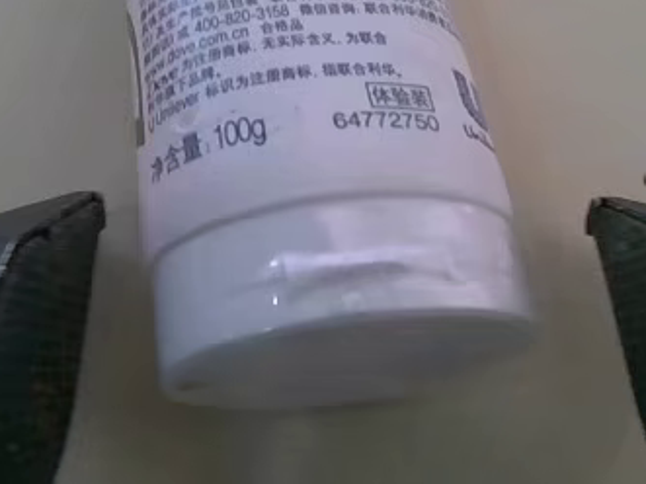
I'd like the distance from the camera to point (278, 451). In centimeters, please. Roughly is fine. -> 10
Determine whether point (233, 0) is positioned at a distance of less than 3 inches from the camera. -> No
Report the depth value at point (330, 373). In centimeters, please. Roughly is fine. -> 9
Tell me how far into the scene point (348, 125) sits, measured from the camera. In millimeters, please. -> 84
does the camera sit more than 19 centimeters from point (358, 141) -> No
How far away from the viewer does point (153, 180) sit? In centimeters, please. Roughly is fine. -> 9
